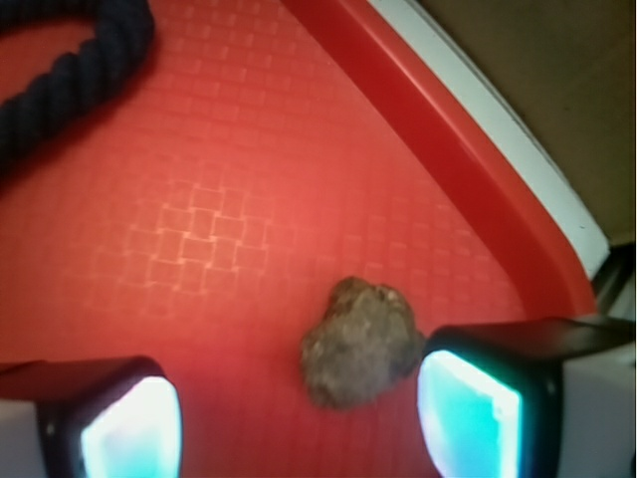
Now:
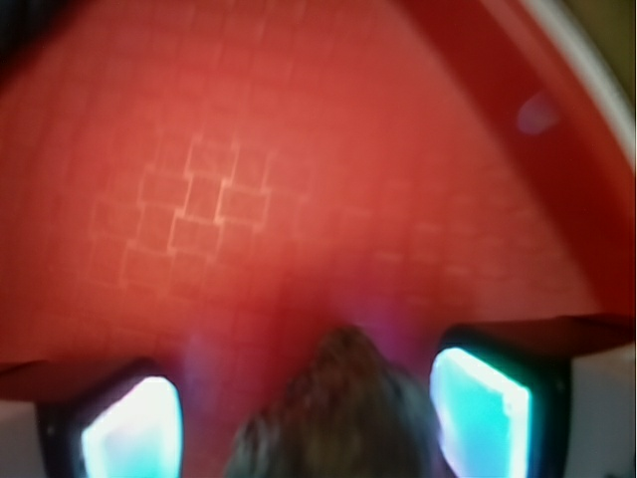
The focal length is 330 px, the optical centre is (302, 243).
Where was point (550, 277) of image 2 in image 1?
[464, 246]
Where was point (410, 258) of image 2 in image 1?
[368, 238]
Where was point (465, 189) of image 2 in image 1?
[400, 193]
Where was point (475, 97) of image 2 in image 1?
[401, 134]
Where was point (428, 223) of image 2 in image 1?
[378, 215]
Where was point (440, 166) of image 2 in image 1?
[382, 179]
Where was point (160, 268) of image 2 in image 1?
[205, 251]
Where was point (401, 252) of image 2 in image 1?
[362, 234]
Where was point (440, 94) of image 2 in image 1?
[378, 134]
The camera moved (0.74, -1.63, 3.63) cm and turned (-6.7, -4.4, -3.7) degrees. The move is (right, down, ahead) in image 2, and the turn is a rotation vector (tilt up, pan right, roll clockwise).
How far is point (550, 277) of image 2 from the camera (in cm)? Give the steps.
In image 1: (464, 246)
Lens distortion: too large to triangulate
Estimated depth ≈ 7.6 cm
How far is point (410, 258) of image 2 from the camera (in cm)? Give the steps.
In image 1: (368, 238)
Lens distortion: small
With the camera's turn undone = (368, 238) rotated by (6.7, 4.4, 3.7) degrees = (397, 204)
Parallax in y = 204 - 258 = -54 px
Pixels from centre = 204 - 243 = -39 px
Depth = (focal length * move down - pixels from centre * move ahead) / parallax = (330 * (-1.63) - (-39) * 3.63) / (-54) = (-537.9 - (-141.57)) / (-54) = -396.33 / (-54) = 7.3 cm
